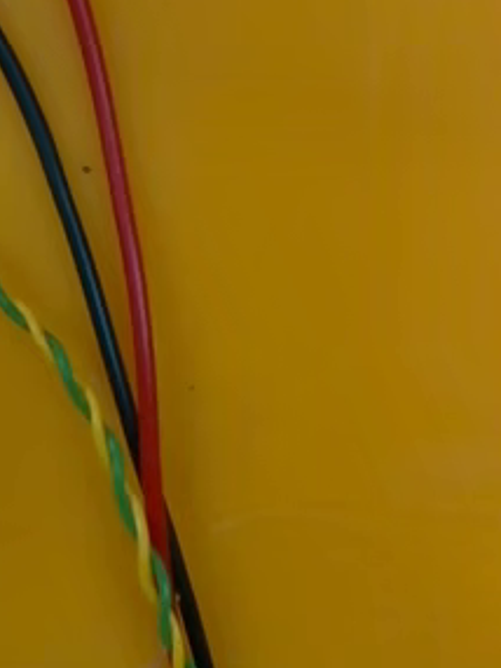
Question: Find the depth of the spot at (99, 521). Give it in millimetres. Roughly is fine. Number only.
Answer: 100

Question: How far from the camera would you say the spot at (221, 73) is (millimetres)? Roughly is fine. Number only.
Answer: 90

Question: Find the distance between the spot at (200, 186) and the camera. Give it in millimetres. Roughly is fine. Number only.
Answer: 92

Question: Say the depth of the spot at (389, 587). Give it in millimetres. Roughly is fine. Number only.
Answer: 100

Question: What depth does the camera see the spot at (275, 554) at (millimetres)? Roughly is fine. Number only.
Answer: 100

